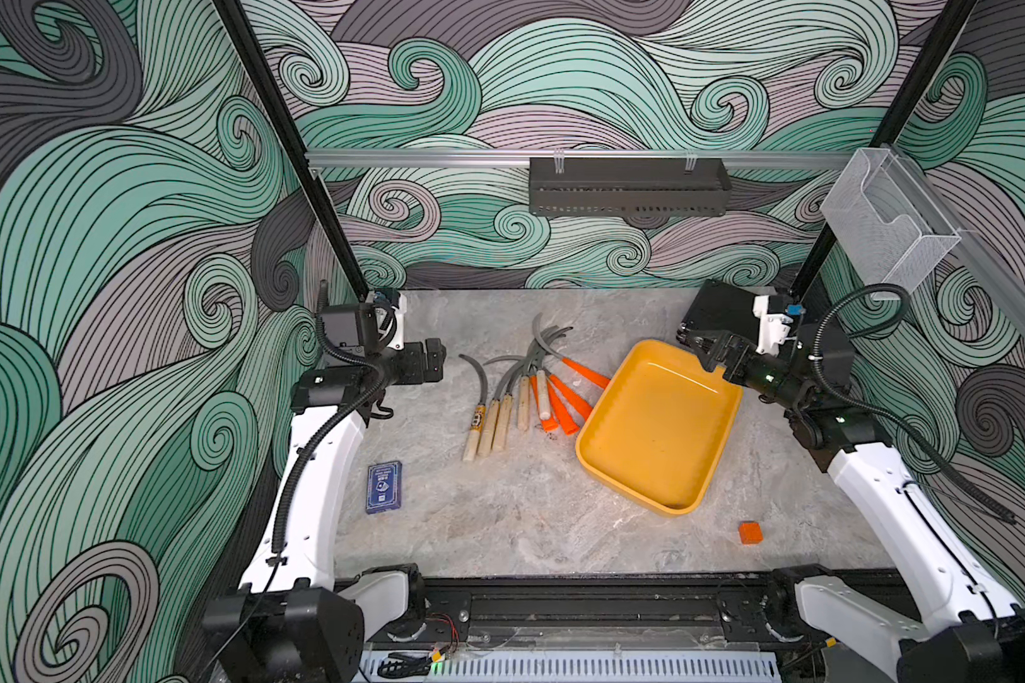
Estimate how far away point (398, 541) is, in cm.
83.4
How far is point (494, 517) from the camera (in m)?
0.860
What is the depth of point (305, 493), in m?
0.437
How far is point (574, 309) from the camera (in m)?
1.200
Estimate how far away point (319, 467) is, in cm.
45.4
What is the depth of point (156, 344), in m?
0.643
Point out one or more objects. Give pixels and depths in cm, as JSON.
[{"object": "blue playing card box", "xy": [385, 478], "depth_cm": 88.4}]
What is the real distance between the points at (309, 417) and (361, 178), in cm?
71.4
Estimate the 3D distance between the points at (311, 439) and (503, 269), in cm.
80.2
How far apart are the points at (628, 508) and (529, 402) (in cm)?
29.9
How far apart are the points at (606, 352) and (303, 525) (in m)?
0.780
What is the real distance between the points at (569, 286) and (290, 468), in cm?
90.5
